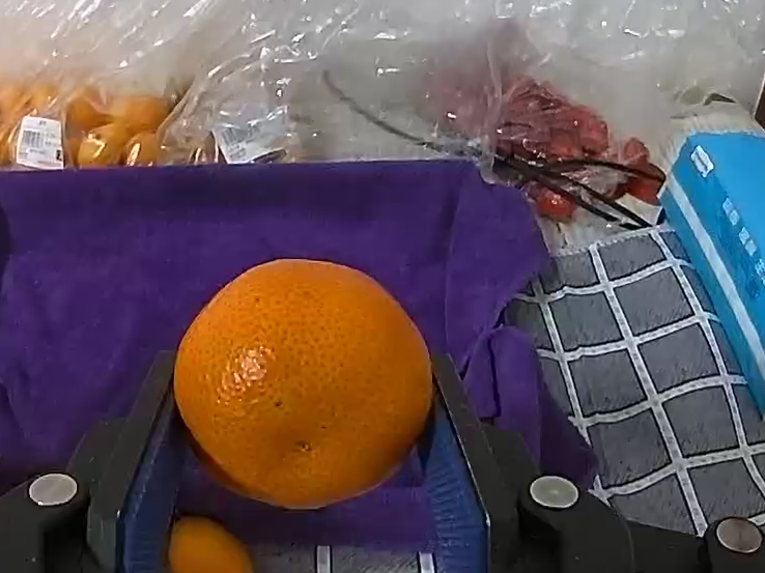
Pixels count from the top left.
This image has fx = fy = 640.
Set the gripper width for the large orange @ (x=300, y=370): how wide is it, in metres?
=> 0.040 m
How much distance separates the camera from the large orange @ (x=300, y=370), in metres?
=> 0.090 m
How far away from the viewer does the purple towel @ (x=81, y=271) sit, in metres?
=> 0.366 m
